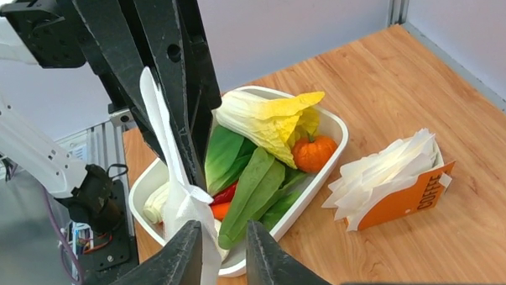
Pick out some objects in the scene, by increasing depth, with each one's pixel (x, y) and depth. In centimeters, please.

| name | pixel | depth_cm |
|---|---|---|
| orange tissue box | [409, 176] | 48.9 |
| green leafy vegetable | [263, 176] | 59.5 |
| orange pumpkin | [310, 154] | 60.7 |
| yellow napa cabbage | [275, 125] | 60.8 |

